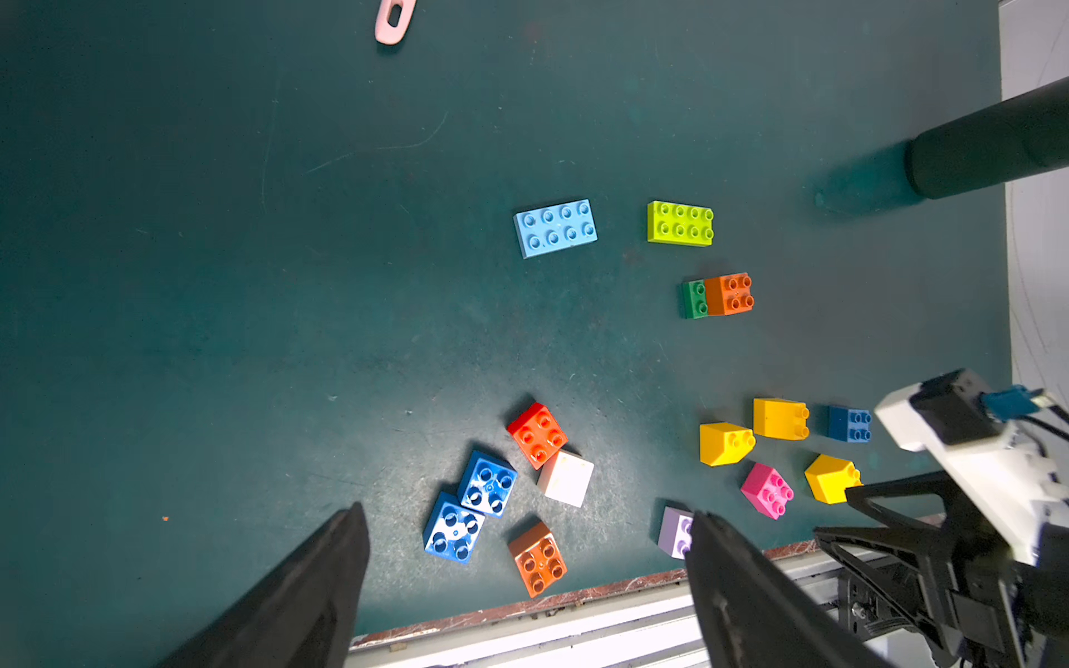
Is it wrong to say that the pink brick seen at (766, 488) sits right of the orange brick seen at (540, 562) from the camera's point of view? No.
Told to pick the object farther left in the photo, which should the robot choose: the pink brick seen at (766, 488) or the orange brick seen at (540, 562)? The orange brick.
